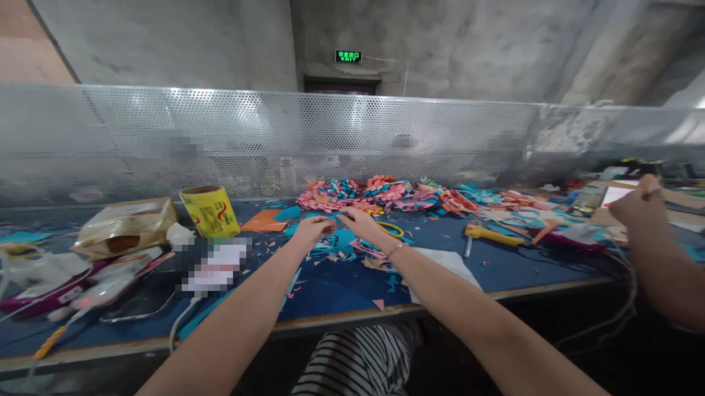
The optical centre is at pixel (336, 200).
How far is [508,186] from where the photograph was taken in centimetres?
92.6

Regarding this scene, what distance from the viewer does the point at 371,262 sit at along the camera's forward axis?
1.180 feet

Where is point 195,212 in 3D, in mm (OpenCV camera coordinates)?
(-313, 35, 396)

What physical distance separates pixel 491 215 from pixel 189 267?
82.6cm

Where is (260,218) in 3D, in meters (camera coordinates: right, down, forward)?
(-0.243, 0.077, 0.576)

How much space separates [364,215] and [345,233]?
13.3 centimetres

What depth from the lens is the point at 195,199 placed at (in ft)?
1.25

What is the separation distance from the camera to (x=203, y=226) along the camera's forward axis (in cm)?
41.5

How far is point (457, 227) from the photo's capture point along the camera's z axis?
511 mm

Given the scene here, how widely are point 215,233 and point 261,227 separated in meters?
0.12

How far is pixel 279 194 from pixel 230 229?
0.37 metres

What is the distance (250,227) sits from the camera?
20.61 inches

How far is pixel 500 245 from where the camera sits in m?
0.42

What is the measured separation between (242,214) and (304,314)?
487 mm

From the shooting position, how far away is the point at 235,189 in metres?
0.81

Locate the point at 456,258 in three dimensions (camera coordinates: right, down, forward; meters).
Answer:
(0.251, 0.160, 0.371)

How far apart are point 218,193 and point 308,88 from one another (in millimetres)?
2376

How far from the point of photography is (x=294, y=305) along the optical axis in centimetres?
26.7
